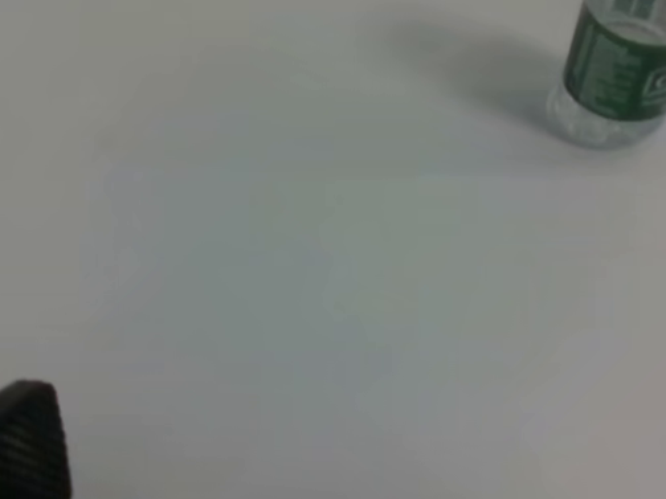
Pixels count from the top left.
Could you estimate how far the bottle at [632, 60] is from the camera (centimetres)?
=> 38.2 centimetres.
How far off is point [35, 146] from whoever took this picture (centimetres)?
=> 45.3 centimetres.
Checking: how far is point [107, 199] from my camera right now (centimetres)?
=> 42.8 centimetres.
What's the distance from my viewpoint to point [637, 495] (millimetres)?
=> 326 millimetres.
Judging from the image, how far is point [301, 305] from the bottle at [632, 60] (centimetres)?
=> 19.5 centimetres.
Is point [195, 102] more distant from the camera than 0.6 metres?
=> No.
